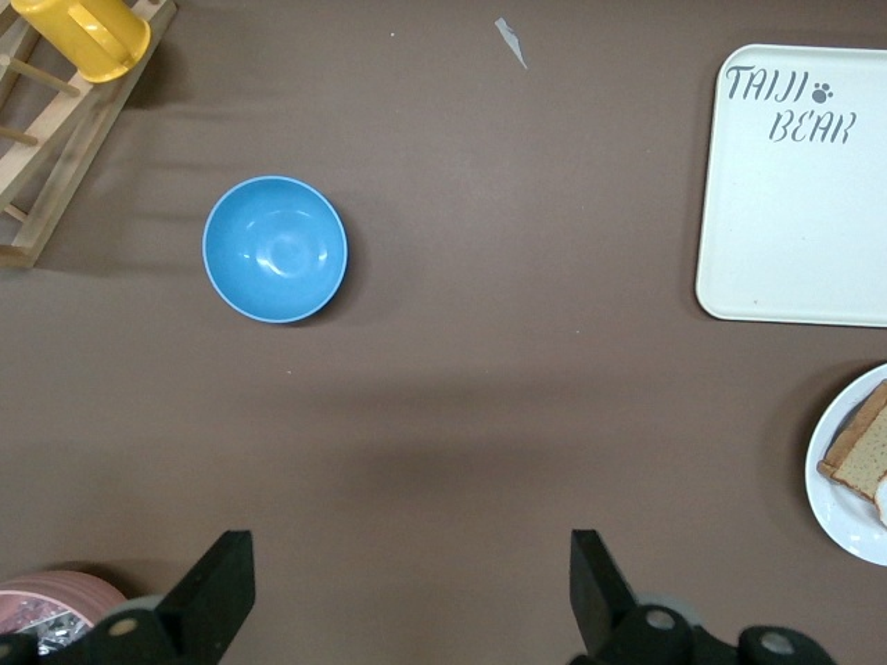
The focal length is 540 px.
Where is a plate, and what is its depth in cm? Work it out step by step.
Position in the image: (793, 245)
Edge pixels: (790, 321), (802, 46)
Size in pixels = √((802 - 790)² + (321 - 46)²) = 275 px
Actual size ≈ 26.7 cm
Distance = focal length · actual size / size in pixels = 540 · 26.7 / 275 = 52.4 cm
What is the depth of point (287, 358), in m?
0.55
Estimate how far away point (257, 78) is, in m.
0.52
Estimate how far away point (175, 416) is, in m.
0.56
